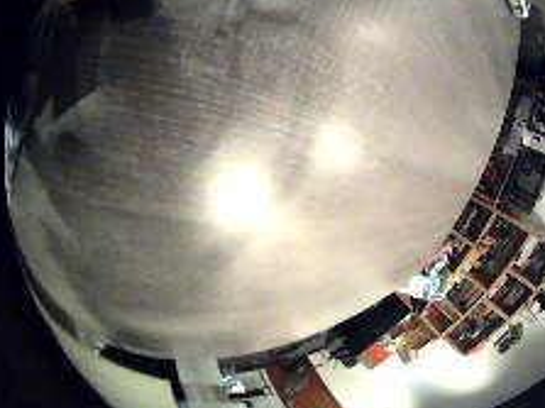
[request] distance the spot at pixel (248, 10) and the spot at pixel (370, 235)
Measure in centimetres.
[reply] Best guess: 20.9 cm.
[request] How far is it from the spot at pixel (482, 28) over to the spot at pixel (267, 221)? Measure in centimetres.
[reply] About 32.8 cm.
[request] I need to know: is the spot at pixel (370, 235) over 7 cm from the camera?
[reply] Yes
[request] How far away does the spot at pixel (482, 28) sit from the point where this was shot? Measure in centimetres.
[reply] Estimated at 4.6 cm.
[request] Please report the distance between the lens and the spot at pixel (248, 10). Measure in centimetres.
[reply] About 5.5 cm from the camera.
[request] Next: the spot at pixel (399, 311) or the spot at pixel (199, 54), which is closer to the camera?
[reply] Pretty sure it's the spot at pixel (199, 54).
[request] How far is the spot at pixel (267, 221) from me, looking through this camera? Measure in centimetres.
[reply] Estimated at 12.7 cm.
